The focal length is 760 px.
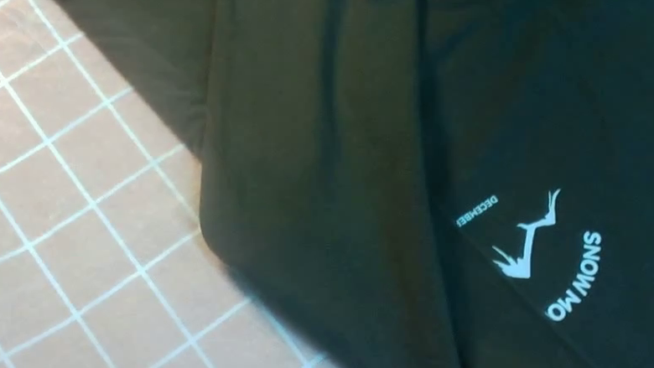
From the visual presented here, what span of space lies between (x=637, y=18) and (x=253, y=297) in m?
0.278

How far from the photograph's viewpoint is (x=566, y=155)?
1.385 feet

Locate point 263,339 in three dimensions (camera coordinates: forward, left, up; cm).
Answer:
(39.8, 3.3, -8.2)

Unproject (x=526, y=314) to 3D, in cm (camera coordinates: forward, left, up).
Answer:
(38.6, -10.4, -6.8)

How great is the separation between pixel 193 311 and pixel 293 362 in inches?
2.42

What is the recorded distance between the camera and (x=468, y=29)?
45.9 centimetres

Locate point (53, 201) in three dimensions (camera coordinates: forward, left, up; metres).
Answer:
(0.439, 0.154, -0.010)

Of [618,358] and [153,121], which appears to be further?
[153,121]

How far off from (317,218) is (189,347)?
0.096m

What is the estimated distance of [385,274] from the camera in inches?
15.66

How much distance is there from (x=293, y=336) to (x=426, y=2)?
0.713ft

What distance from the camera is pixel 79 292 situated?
41.7 cm

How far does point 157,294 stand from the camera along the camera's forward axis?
0.413m

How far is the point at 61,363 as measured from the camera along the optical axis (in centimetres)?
40.2

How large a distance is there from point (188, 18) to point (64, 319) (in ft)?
0.633

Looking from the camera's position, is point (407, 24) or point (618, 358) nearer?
point (618, 358)

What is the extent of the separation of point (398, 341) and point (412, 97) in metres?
0.143

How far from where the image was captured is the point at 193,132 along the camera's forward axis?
1.466 ft

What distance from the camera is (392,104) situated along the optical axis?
439 mm

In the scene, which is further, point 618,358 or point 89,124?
point 89,124

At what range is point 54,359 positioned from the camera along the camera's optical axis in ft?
1.323
